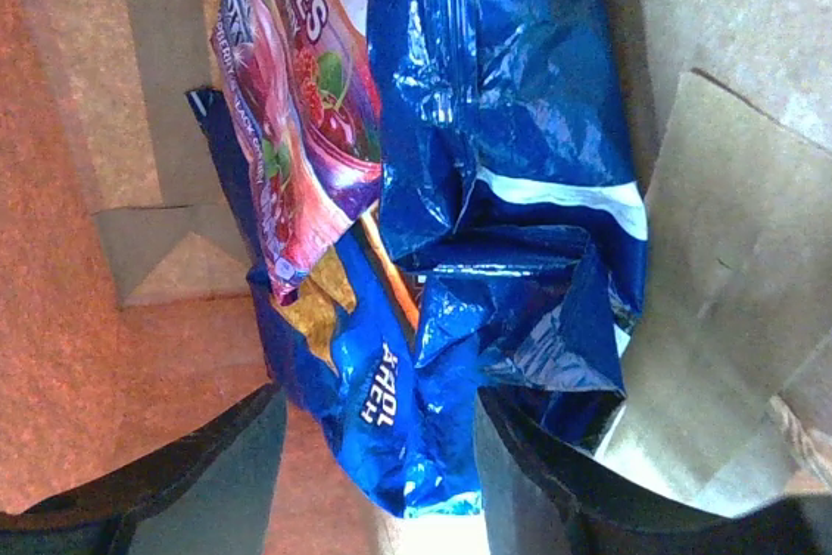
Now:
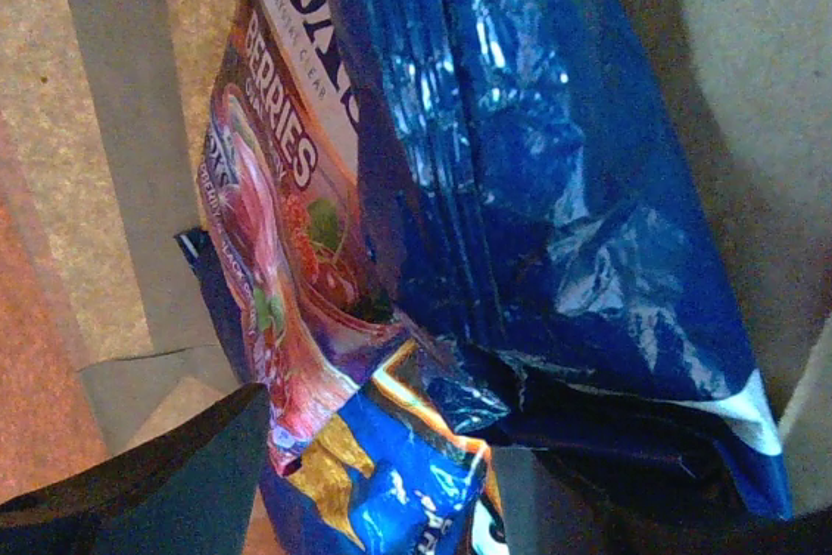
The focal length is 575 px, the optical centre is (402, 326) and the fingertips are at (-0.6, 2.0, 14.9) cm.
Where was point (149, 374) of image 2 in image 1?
[157, 225]
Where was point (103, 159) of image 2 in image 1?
[123, 5]
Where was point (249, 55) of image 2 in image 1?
out of view
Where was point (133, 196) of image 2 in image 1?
[150, 48]
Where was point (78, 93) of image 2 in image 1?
out of view
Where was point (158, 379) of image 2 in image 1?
[165, 231]
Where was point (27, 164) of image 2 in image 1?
[52, 1]
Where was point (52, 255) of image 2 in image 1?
[73, 97]
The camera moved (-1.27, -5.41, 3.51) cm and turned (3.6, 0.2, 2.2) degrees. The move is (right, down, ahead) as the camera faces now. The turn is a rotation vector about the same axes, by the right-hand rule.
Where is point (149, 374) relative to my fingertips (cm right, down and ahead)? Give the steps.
In image 1: (157, 225)
Lens distortion: small
With the camera's turn undone = (157, 225) rotated by (-3.6, -0.2, -2.2) degrees = (154, 271)
Shift in y = 271 - 374 = -103 px
Pixels from centre = 271 - 326 = -55 px
Depth = (focal length * move down - pixels from centre * move ahead) / shift = (575 * (-5.41) - (-55) * 3.51) / (-103) = (-3110.75 - (-193.05)) / (-103) = -2917.7 / (-103) = 28.3 cm
Right of the camera = (x - centre x) * depth / focal length = (149 - 402) * 28.3 / 575 = -12.5 cm
Down from the camera = (y - centre y) * depth / focal length = (374 - 326) * 28.3 / 575 = 2.4 cm
From the fingertips = (right, down, depth) - fingertips = (-12.5, 2.4, 28.3) - (-0.6, 2.0, 14.9) = (-11.9, 0.4, 13.4) cm
If I closed now, would that point be between the fingertips? no
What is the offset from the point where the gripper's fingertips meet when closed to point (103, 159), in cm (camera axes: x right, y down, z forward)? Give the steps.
In image 1: (123, 5)
Lens distortion: small
With the camera's turn undone = (123, 5) rotated by (-3.6, -0.2, -2.2) degrees = (118, 61)
Shift in y = 61 - 159 = -98 px
Pixels from centre = 61 - 326 = -265 px
Depth = (focal length * move down - pixels from centre * move ahead) / shift = (575 * (-5.41) - (-265) * 3.51) / (-98) = (-3110.75 - (-930.15)) / (-98) = -2180.6 / (-98) = 22.3 cm
Right of the camera ≈ -11.8 cm
Down from the camera ≈ -6.5 cm
From the fingertips = (right, down, depth) - fingertips = (-11.8, -6.5, 22.3) - (-0.6, 2.0, 14.9) = (-11.2, -8.5, 7.4) cm
If I closed now, would that point be between the fingertips? no
